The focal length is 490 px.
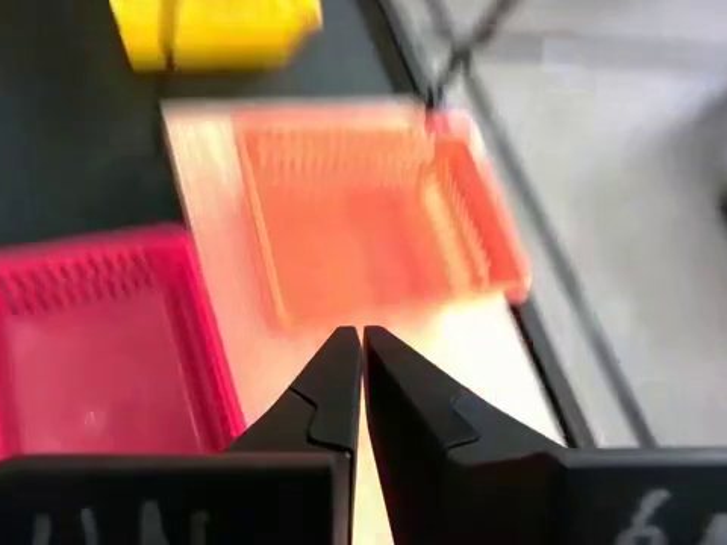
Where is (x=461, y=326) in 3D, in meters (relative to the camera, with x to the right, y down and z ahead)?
(0.061, 0.034, 0.322)

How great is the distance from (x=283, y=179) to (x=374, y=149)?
0.219 feet

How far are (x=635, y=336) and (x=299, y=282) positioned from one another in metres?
1.424

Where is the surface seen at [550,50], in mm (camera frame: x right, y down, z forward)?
(680, -813, 1852)

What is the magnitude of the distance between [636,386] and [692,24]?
1910 mm

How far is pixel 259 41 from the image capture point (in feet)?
1.165

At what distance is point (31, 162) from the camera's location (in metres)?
0.281

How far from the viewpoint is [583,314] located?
140.9cm

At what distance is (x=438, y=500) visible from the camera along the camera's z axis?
0.210ft

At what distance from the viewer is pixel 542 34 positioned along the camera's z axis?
1.881 meters

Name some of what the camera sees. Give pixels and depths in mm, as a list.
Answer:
- red basket (78,341): 255 mm

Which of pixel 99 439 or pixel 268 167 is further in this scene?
pixel 268 167

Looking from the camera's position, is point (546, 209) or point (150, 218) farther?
point (546, 209)

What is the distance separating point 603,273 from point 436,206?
1327 millimetres

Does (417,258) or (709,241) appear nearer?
(417,258)

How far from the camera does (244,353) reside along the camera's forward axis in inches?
9.88

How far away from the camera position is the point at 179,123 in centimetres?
28.4

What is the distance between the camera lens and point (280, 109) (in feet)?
1.219
